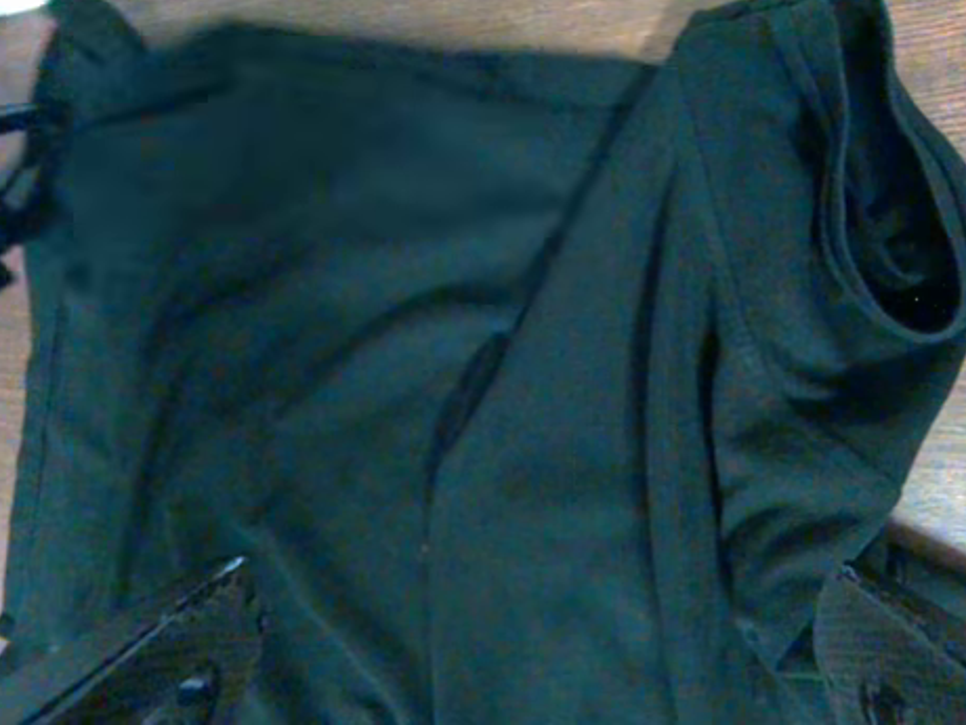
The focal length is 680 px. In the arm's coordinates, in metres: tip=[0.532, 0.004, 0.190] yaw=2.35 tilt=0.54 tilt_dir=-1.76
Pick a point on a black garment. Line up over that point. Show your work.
Black garment: pixel (505, 318)
Spot straight below the gripper: (694, 438)
Error right in the image: about -0.085 m
Error up in the image: about 0.049 m
Image right, in the arm's axes = (cos(yaw), sin(yaw)) = (cos(2.35), sin(2.35)) = (-0.703, 0.711)
Image up, in the arm's axes = (-sin(yaw), cos(yaw)) = (-0.711, -0.703)
Move = error right * image right + error up * image up = -0.085 * (-0.703, 0.711) + 0.049 * (-0.711, -0.703) = (0.025, -0.095) m
Target = tip + move = (0.532, 0.004) + (0.025, -0.095) = (0.557, -0.091) m
Length of the move = sqrt(0.025^2 + (-0.095)^2) = 0.098 m
Lined up before moving (within 0.02 m)? 0.098 >= 0.02, so no
